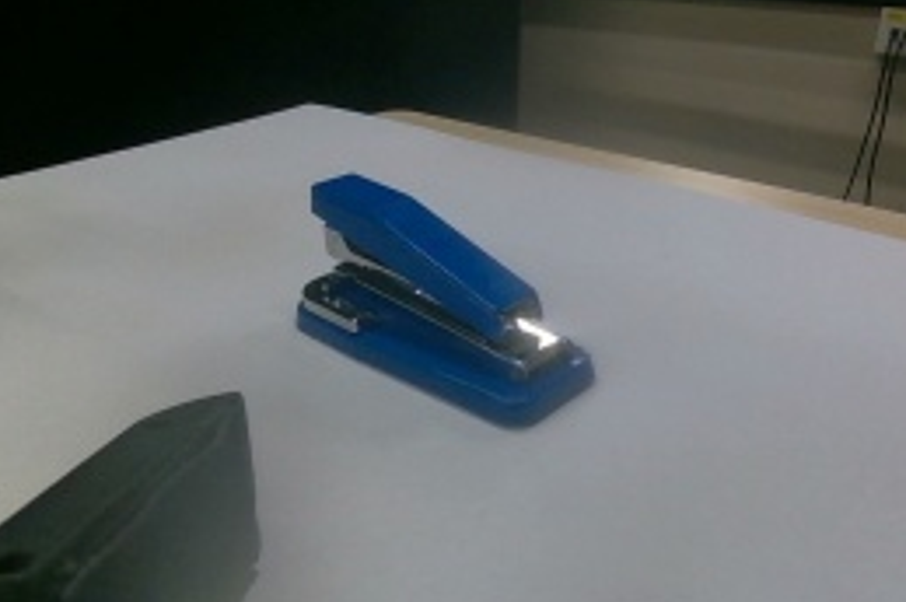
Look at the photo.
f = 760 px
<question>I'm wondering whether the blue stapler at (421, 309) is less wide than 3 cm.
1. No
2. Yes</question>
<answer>1. No</answer>
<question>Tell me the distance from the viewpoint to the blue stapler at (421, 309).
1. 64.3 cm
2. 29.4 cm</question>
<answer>2. 29.4 cm</answer>
